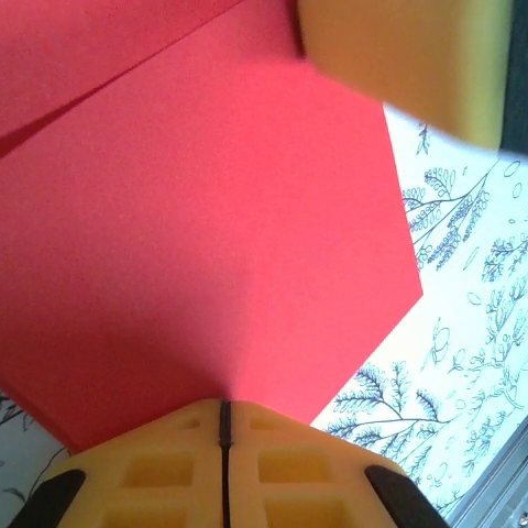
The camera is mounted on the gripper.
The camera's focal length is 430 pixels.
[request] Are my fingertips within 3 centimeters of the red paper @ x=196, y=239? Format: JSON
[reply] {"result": false}
